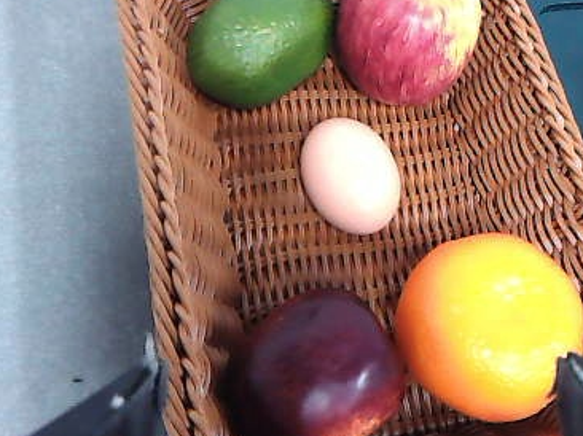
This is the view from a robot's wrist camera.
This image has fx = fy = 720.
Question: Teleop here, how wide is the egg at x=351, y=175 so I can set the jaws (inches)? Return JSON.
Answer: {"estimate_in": 1.7}

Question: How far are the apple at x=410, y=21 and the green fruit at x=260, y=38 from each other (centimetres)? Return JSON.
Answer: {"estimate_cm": 7.0}

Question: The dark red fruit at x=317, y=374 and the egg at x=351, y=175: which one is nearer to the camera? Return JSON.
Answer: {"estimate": "dark red fruit"}

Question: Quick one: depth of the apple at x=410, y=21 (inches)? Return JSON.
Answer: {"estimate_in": 13.2}

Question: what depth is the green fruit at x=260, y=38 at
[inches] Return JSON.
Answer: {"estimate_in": 13.2}

